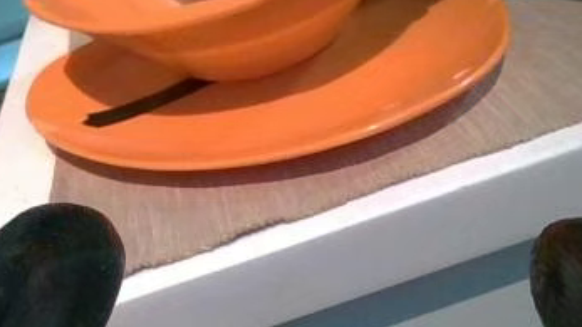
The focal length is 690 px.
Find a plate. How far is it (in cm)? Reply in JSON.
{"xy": [425, 36], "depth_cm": 31.0}
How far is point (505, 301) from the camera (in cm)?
28.2
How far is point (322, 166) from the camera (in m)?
0.256
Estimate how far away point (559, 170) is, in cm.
23.2
